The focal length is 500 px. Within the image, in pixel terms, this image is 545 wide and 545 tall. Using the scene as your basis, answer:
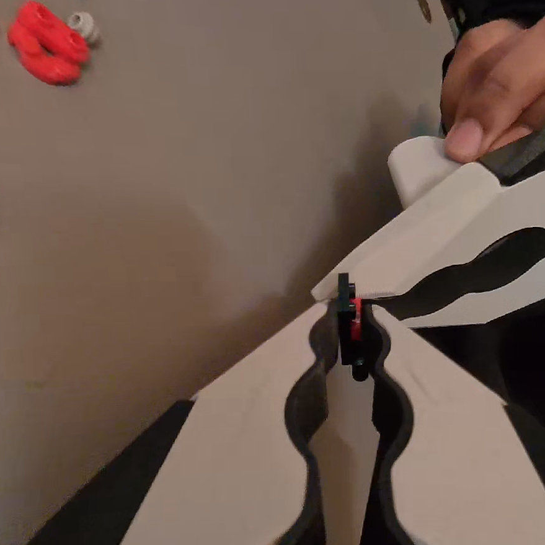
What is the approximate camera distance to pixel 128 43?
0.180 metres

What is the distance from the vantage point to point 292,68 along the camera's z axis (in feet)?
0.845

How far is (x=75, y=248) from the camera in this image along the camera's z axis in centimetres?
14.0

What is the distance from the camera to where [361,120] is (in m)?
0.305

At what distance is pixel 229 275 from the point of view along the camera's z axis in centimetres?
17.9

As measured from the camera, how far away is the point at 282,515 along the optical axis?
6.9 cm

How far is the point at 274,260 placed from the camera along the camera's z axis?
0.658 ft

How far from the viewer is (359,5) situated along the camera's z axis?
1.166ft

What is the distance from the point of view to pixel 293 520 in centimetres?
6.7
